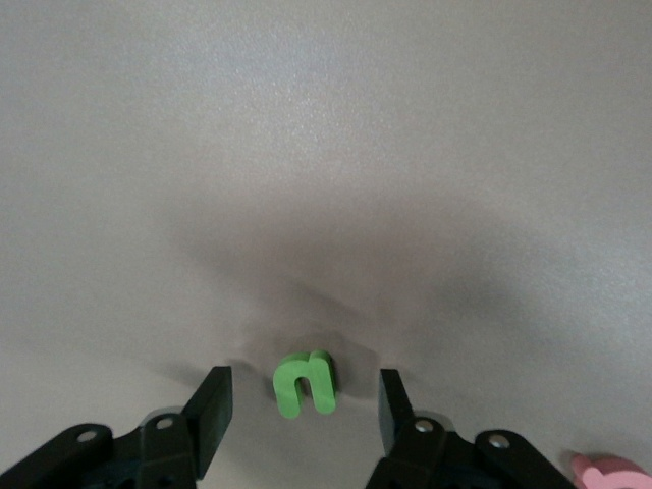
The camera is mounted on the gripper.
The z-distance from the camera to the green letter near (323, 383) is 0.16 metres.
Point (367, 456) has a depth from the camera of 0.17 metres.
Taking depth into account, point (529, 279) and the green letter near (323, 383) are 0.09 metres apart.
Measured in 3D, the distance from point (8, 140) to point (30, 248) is 0.04 metres.
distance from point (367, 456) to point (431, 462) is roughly 0.08 metres
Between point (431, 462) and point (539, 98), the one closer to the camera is point (431, 462).
